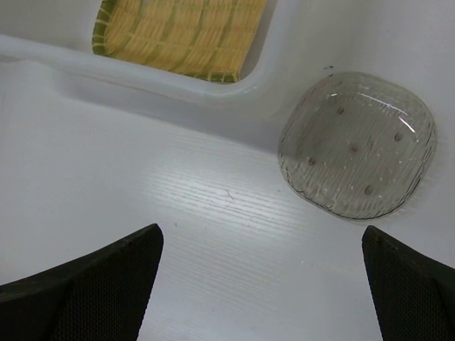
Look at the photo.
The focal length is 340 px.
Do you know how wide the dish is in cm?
14.7 cm.
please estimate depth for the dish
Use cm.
35.1 cm.
